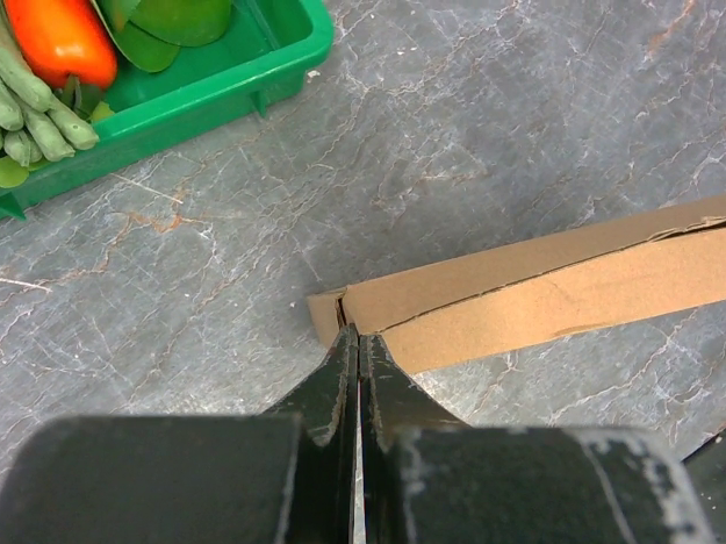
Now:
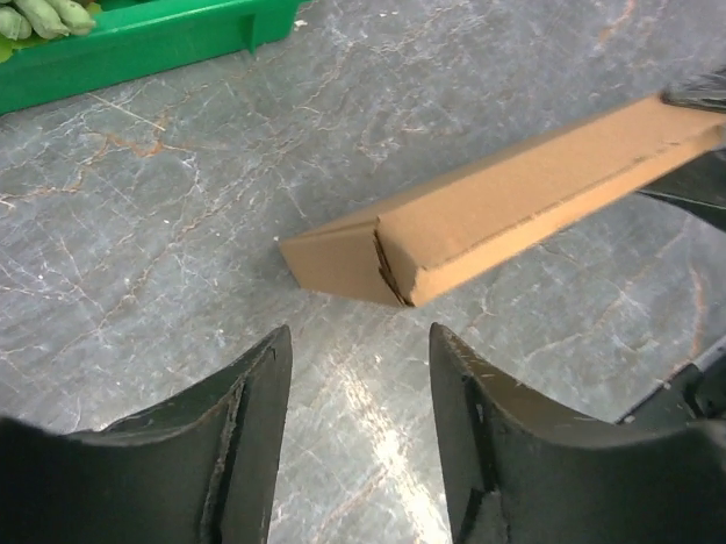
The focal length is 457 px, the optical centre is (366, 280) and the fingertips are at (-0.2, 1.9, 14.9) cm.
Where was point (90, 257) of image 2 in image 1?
[118, 335]
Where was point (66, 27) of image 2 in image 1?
[71, 148]
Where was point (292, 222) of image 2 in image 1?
[309, 287]
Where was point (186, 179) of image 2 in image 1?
[204, 251]
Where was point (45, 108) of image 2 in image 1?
[74, 193]
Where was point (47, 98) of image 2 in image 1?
[74, 184]
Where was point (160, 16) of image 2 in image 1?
[167, 110]
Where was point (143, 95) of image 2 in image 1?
[161, 170]
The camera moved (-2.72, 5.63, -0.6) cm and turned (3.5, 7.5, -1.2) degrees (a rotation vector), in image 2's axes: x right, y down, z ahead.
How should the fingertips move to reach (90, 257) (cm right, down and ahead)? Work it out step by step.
Match in image 1: (118, 335)
Lens distortion: small
With the camera's turn undone = (118, 335) rotated by (-3.5, -7.5, 1.2) degrees = (30, 363)
Disparity in y = 363 − 257 = 106 px
Pixels from centre = 363 − 280 = 83 px
Depth = (focal length × move down − pixels from centre × move ahead) / disparity = (457 × 5.63 − 83 × (-0.6)) / 106 = (2572.91 − (-49.8)) / 106 = 2622.71 / 106 = 24.7 cm
Right of the camera ≈ -15.1 cm
Down from the camera ≈ -1.2 cm
From the fingertips = (right, down, depth) − fingertips = (-15.1, -1.2, 24.7) − (-0.2, 1.9, 14.9) = (-14.9, -3.1, 9.8) cm
Between the fingers? no
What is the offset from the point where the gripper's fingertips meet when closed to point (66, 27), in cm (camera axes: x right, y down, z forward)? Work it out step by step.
Match in image 1: (71, 148)
Lens distortion: small
With the camera's turn undone = (71, 148) rotated by (-3.5, -7.5, 1.2) degrees = (-13, 159)
Disparity in y = 159 − 27 = 132 px
Pixels from centre = 159 − 280 = -121 px
Depth = (focal length × move down − pixels from centre × move ahead) / disparity = (457 × 5.63 − (-121) × (-0.6)) / 132 = (2572.91 − 72.6) / 132 = 2500.31 / 132 = 18.9 cm
Right of the camera ≈ -12.6 cm
Down from the camera ≈ -10.6 cm
From the fingertips = (right, down, depth) − fingertips = (-12.6, -10.6, 18.9) − (-0.2, 1.9, 14.9) = (-12.4, -12.5, 4.0) cm
Between the fingers? no
